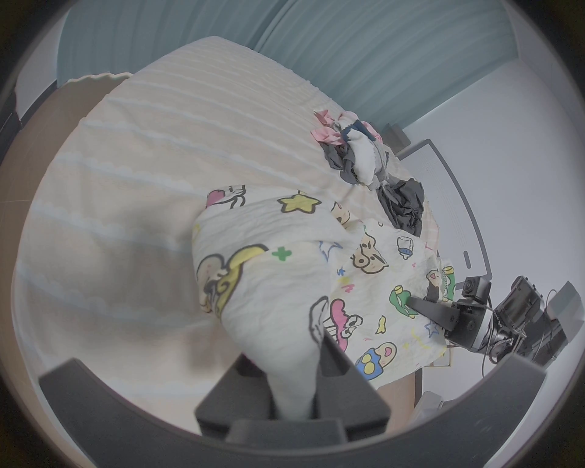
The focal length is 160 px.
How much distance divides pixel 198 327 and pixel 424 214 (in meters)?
1.366

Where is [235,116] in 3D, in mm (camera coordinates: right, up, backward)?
(-118, 246, -272)

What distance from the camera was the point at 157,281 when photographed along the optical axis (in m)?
0.123

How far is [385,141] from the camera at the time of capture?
1.513 metres

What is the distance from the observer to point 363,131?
0.467 metres

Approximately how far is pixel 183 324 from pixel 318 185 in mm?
328

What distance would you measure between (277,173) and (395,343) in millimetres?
301

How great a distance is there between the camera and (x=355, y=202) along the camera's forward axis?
41.3 centimetres

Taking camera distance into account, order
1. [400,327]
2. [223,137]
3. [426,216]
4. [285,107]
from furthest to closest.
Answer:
[426,216] → [285,107] → [223,137] → [400,327]

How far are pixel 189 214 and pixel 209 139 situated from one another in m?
0.144

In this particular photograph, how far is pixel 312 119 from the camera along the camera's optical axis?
486 millimetres

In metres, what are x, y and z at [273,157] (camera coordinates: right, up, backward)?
(-0.037, 0.146, -0.285)

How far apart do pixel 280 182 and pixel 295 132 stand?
209 mm

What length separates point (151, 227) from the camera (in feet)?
0.448

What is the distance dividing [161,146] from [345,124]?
52.9 centimetres

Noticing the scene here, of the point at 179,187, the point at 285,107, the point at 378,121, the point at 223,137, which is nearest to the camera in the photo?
the point at 179,187

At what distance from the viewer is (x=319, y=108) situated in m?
0.597

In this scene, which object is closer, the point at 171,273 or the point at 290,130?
the point at 171,273

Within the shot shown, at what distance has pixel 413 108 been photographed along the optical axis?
114.8 cm

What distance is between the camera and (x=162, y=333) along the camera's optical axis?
0.307 ft

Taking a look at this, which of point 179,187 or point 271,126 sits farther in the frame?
point 271,126

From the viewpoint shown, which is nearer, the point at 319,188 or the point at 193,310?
the point at 193,310

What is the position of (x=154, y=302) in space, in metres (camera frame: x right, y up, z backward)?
(-0.130, -0.064, -0.113)
